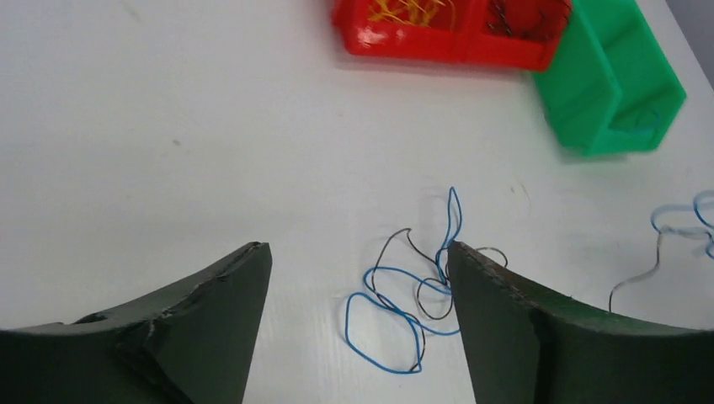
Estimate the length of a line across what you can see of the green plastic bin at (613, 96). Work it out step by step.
Physical size ≈ 14.0 cm
Edges: (547, 111), (660, 49)
Size in pixels = sqrt((660 - 547)^2 + (111 - 49)^2) = 129 px
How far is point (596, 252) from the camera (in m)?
0.370
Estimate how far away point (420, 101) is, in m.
0.366
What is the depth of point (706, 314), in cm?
39.2
